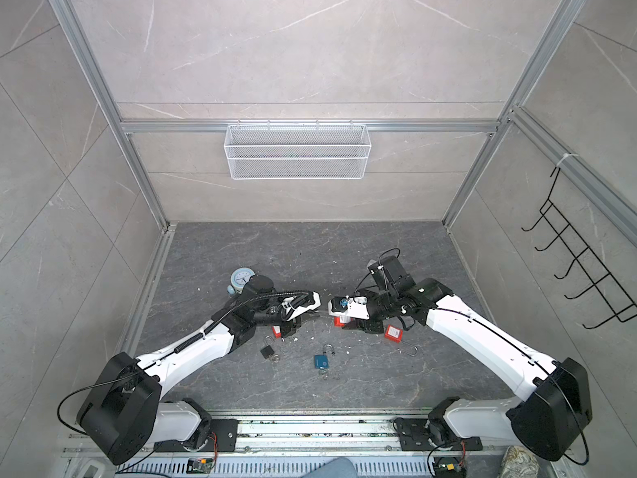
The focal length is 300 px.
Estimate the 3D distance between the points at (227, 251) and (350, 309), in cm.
62.2
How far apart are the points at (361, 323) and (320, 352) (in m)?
0.242
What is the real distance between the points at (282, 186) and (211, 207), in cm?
31.3
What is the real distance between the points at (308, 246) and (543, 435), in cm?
83.8
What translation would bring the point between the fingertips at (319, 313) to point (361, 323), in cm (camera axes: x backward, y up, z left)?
7.1, -0.9, -9.4
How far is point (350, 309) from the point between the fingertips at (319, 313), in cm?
12.9
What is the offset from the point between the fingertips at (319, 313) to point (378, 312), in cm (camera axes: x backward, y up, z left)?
10.4, 2.6, -12.5
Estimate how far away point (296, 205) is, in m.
1.209
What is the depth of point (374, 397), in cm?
81.4
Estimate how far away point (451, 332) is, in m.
0.521
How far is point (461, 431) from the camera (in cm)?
62.4
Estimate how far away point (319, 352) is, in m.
0.890
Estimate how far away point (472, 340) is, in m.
0.490
